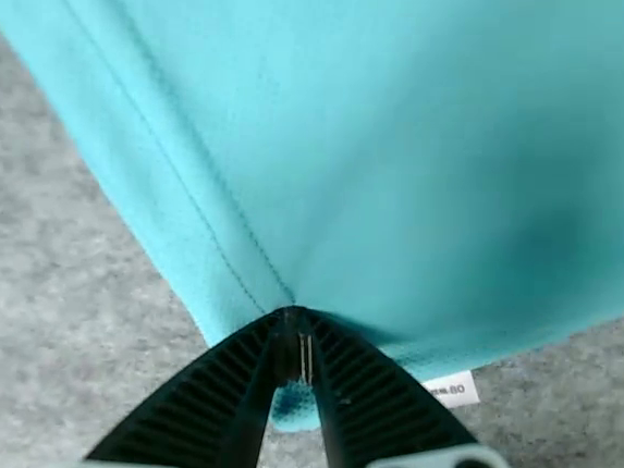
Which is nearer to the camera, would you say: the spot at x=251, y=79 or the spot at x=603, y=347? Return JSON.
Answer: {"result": "spot at x=251, y=79"}
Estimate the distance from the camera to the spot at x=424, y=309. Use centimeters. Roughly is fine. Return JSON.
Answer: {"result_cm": 12}
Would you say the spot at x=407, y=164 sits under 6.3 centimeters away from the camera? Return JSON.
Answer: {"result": false}
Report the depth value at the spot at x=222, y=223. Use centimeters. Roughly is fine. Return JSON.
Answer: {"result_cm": 11}
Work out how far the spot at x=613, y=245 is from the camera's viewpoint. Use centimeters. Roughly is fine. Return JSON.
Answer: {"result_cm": 11}
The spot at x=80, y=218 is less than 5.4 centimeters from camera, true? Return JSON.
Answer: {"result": false}
